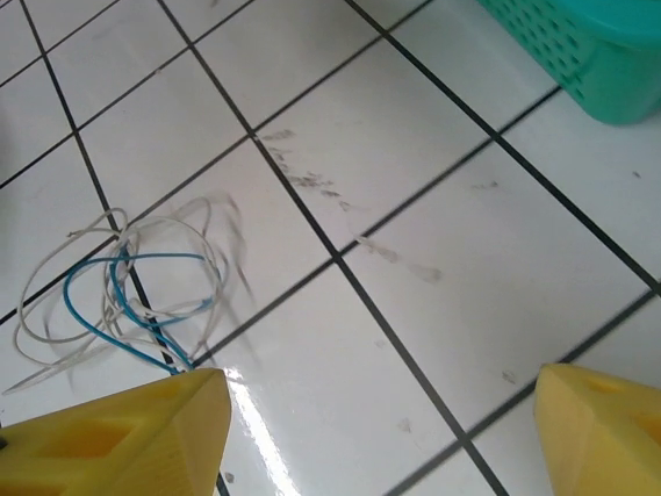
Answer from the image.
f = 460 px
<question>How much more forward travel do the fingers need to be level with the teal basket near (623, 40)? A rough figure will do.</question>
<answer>2 in</answer>
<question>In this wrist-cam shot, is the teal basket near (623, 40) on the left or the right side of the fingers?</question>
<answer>right</answer>
